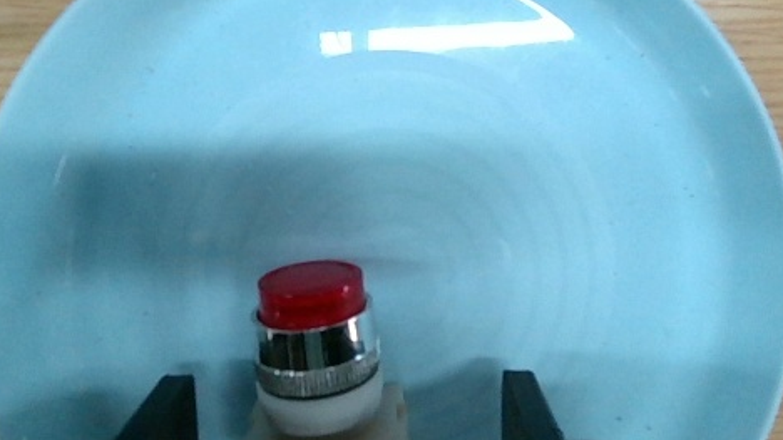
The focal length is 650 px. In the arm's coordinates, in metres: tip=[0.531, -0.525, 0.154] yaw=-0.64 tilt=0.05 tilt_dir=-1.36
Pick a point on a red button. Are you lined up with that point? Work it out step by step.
Red button: pixel (317, 388)
Where the gripper would land: (351, 397)
Offset right in the image ≈ -0.006 m
Offset up in the image ≈ 0.016 m
Image right, in the arm's axes = (cos(yaw), sin(yaw)) = (cos(-0.64), sin(-0.64)) = (0.802, -0.597)
Image up, in the arm's axes = (-sin(yaw), cos(yaw)) = (0.597, 0.802)
Move = offset right * image right + offset up * image up = -0.006 * (0.802, -0.597) + 0.016 * (0.597, 0.802) = (0.005, 0.016) m
Target = tip + move = (0.531, -0.525) + (0.005, 0.016) = (0.536, -0.509) m
Length of the move = sqrt(0.005^2 + 0.016^2) = 0.017 m
Lined up (within 0.02 m)? 0.017 < 0.02, so yes
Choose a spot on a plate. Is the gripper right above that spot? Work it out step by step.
Plate: pixel (554, 179)
Where the gripper would land: (351, 397)
Offset right in the image ≈ 0.052 m
Offset up in the image ≈ 0.055 m
Image right, in the arm's axes = (cos(yaw), sin(yaw)) = (cos(-0.64), sin(-0.64)) = (0.802, -0.597)
Image up, in the arm's axes = (-sin(yaw), cos(yaw)) = (0.597, 0.802)
Move = offset right * image right + offset up * image up = 0.052 * (0.802, -0.597) + 0.055 * (0.597, 0.802) = (0.075, 0.013) m
Target = tip + move = (0.531, -0.525) + (0.075, 0.013) = (0.606, -0.512) m
Length of the move = sqrt(0.075^2 + 0.013^2) = 0.076 m
Lined up (within 0.02 m)? 0.076 >= 0.02, so no
